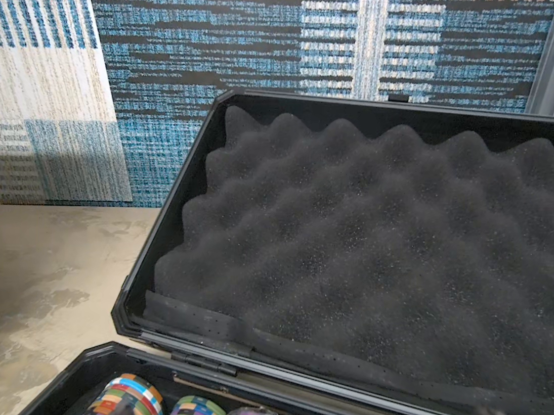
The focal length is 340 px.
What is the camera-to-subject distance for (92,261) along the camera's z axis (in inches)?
15.49

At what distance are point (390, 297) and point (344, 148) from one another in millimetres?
126

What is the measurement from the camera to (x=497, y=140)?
25.9 cm

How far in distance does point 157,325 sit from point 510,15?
1.619 ft

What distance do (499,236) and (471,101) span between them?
0.283 meters

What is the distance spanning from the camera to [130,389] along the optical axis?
0.648 feet

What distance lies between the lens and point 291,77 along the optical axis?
458mm

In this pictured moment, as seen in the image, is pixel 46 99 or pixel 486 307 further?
pixel 46 99

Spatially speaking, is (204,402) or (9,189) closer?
(204,402)

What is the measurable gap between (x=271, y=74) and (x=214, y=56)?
74mm

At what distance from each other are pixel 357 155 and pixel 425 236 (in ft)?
0.277

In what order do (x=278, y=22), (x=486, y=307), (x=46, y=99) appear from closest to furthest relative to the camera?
(x=486, y=307) → (x=278, y=22) → (x=46, y=99)

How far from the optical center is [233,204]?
0.285 metres

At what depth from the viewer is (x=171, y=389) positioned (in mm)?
206

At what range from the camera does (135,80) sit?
481 millimetres

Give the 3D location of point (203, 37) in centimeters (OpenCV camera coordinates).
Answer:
(-8.8, -19.5, 45.3)

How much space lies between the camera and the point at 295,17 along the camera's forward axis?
0.432 metres

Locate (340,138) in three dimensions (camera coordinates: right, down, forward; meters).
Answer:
(0.055, -0.054, 0.294)

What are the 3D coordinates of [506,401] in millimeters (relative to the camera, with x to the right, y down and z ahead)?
(126, 99, 169)

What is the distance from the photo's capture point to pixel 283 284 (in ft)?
0.789

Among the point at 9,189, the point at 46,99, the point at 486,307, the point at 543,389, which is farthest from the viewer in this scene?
the point at 9,189

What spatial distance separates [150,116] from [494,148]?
1.385 ft

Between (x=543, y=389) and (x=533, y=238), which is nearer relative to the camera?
(x=543, y=389)
